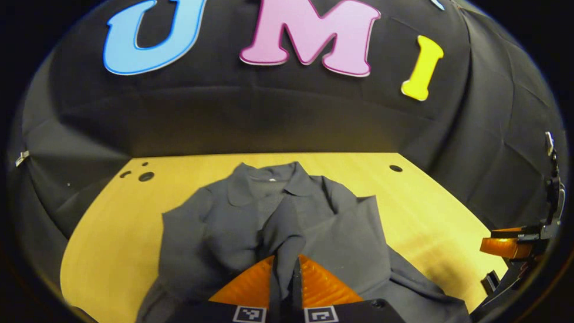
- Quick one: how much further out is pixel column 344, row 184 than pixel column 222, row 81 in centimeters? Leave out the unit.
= 8.2
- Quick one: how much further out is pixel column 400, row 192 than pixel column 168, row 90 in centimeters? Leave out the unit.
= 8.5
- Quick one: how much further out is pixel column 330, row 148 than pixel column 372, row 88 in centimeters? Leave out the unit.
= 15.7
